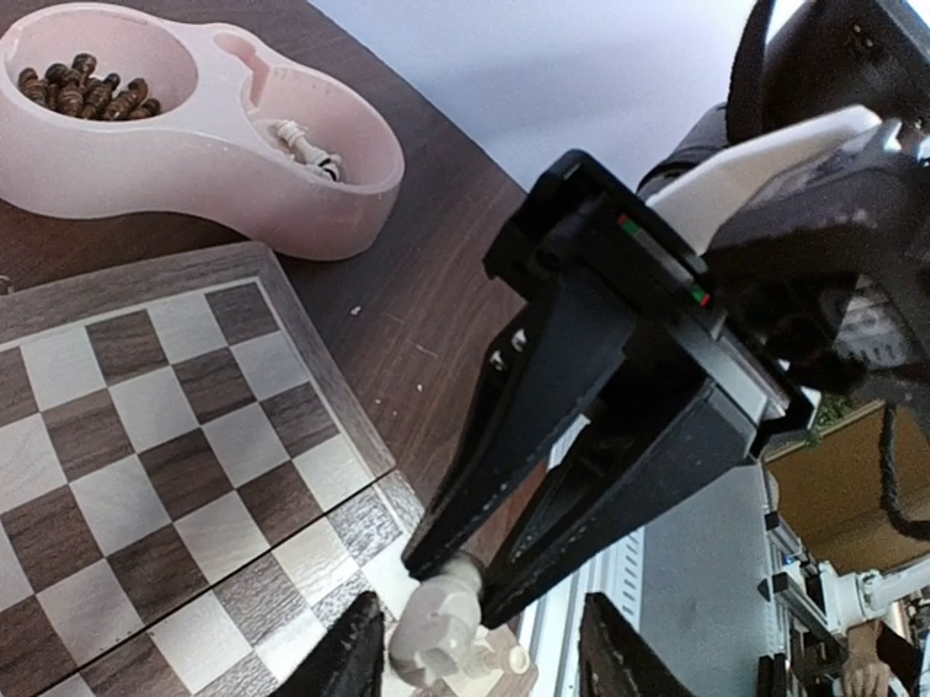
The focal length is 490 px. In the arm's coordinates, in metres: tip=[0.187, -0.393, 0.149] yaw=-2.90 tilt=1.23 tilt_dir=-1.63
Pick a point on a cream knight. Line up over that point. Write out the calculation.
Cream knight: at (438, 623)
Going straight down, the gripper lands at: (476, 617)
Gap right in the image ~ -0.010 m
Gap up in the image ~ -0.003 m
Image right, in the arm's axes = (cos(yaw), sin(yaw)) = (cos(-2.90), sin(-2.90)) = (-0.971, -0.239)
Image up, in the arm's axes = (-sin(yaw), cos(yaw)) = (0.239, -0.971)
Move = gap right * image right + gap up * image up = -0.010 * (-0.971, -0.239) + (-0.003) * (0.239, -0.971) = (0.009, 0.005) m
New position = tip + move = (0.187, -0.393) + (0.009, 0.005) = (0.196, -0.388) m
Length of the move = sqrt(0.009**2 + 0.005**2) = 0.010 m
Lined up to begin with (within 0.02 m)? 0.010 < 0.02, so yes
